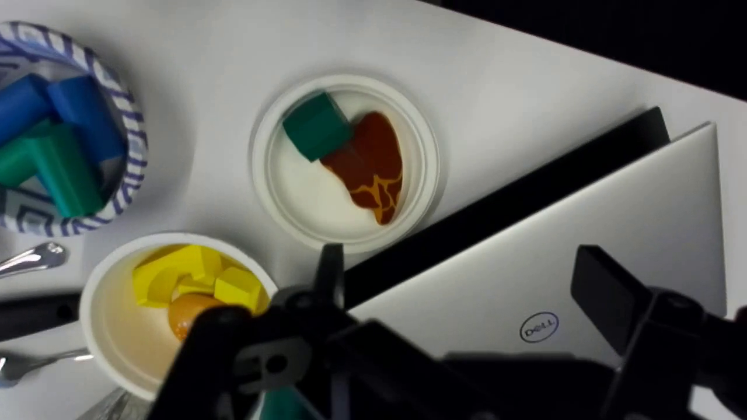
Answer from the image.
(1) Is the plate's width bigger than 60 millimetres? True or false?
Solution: true
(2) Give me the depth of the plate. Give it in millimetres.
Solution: Roughly 362 millimetres.
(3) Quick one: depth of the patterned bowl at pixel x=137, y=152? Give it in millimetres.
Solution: 307 millimetres, roughly.
